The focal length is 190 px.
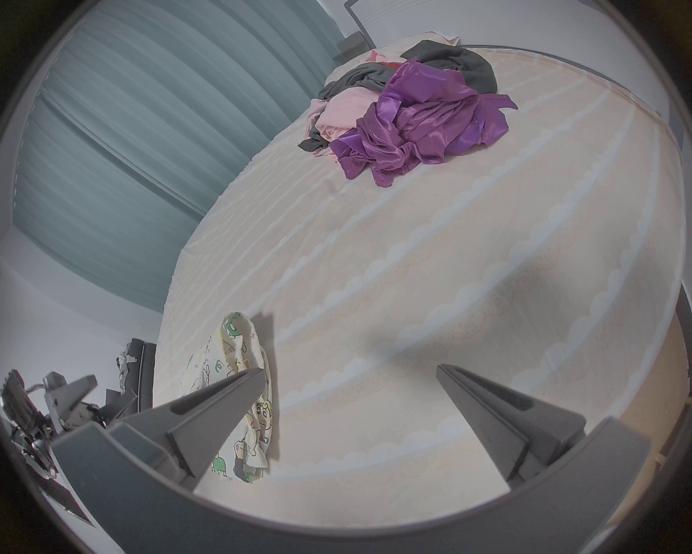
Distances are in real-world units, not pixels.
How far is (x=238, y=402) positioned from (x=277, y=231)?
317 mm

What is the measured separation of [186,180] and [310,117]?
1346mm

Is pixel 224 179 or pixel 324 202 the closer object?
pixel 324 202

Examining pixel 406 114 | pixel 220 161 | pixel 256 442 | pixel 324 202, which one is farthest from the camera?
pixel 220 161

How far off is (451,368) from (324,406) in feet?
0.43

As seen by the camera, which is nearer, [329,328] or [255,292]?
[329,328]

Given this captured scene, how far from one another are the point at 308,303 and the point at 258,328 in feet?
0.33

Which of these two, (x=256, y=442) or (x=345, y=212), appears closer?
(x=256, y=442)

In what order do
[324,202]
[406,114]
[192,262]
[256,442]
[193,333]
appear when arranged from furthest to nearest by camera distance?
[192,262] > [193,333] > [324,202] > [406,114] > [256,442]

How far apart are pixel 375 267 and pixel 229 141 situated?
1.50 m

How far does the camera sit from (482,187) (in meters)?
0.16

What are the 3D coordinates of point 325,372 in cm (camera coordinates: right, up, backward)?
(-2.0, -9.3, -17.3)

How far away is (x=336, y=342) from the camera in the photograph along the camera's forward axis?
0.18m

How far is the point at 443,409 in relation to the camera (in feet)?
0.36

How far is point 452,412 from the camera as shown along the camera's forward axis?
0.343 ft

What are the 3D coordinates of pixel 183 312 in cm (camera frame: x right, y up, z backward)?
(-57.4, -12.1, -52.5)

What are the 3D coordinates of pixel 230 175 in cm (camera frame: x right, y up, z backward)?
(-87.1, 77.3, -116.6)

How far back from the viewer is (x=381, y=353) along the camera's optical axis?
0.500 ft

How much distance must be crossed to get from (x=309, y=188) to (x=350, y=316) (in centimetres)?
27.4

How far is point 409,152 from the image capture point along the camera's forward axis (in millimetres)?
203

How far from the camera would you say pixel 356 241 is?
0.22 m

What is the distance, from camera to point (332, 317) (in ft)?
0.64

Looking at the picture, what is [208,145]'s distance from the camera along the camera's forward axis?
0.95m
